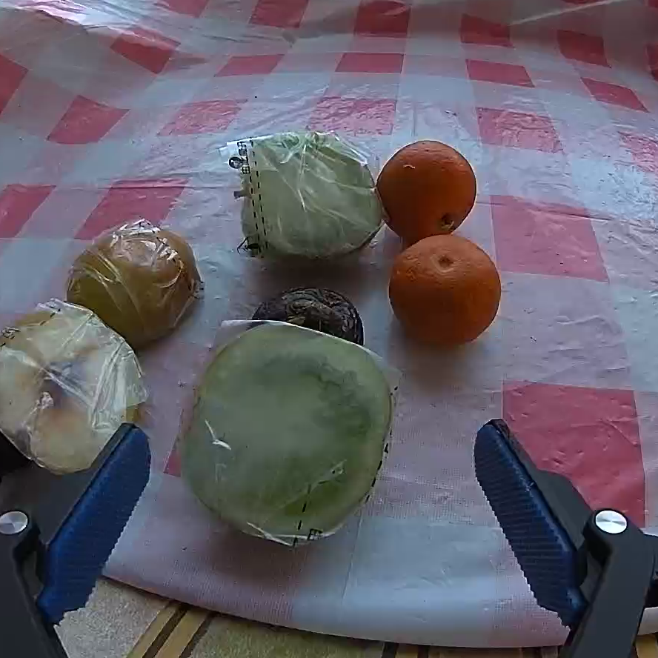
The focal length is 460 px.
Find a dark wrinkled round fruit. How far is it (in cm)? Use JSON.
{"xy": [321, 309], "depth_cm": 15.3}
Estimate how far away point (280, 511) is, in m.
0.112
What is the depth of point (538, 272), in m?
0.188
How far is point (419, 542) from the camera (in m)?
0.124
